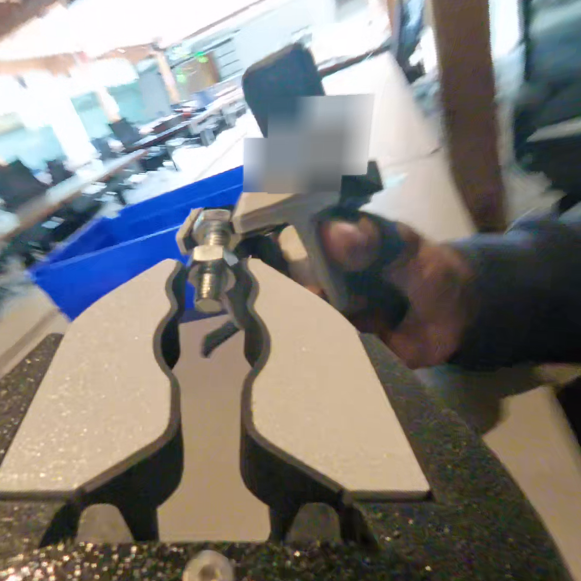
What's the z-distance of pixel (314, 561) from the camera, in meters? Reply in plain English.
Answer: The distance from the camera to pixel (314, 561) is 0.051 m.
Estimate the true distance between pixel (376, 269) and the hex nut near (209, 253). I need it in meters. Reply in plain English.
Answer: Measured point to point, pixel (376, 269) and the hex nut near (209, 253) are 0.099 m apart.
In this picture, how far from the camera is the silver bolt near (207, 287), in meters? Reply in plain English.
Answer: Relative to the camera, the silver bolt near (207, 287) sits at a depth of 0.129 m.
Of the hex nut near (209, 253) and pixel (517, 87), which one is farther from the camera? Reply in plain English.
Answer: Of the two, pixel (517, 87) and the hex nut near (209, 253), the farther is pixel (517, 87).
